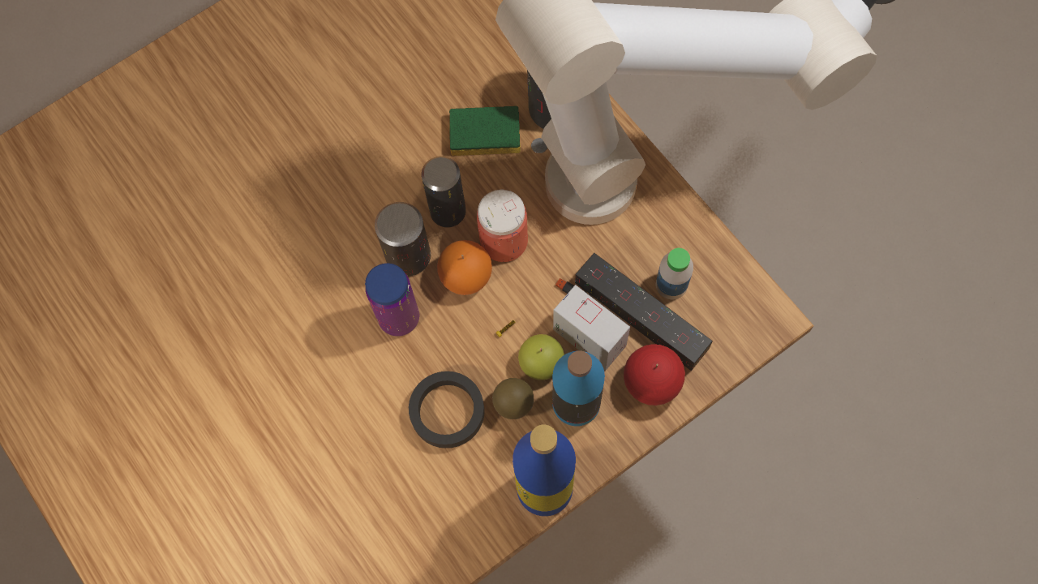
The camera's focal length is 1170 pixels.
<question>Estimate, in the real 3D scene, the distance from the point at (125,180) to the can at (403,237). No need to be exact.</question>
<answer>Approximately 0.5 m</answer>
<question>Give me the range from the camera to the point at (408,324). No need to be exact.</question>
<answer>Approximately 1.6 m</answer>
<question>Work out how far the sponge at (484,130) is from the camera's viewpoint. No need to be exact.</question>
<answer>Approximately 1.7 m</answer>
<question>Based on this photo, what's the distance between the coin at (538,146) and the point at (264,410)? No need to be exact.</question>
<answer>Approximately 0.6 m</answer>
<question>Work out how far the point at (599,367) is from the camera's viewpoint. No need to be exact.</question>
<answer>Approximately 1.5 m</answer>
